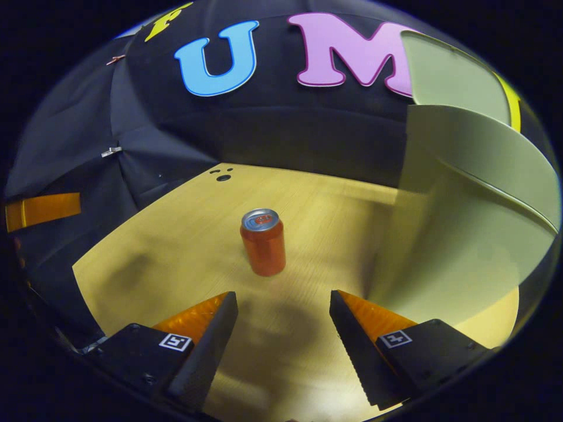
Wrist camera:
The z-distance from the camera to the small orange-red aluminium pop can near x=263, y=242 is 0.262 metres.
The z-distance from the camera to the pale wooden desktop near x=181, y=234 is 0.425 metres.
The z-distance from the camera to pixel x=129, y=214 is 0.774 metres.
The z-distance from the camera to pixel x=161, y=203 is 0.576 metres.
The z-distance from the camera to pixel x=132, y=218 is 0.500 metres.
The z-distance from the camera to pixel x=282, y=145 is 0.581 metres.
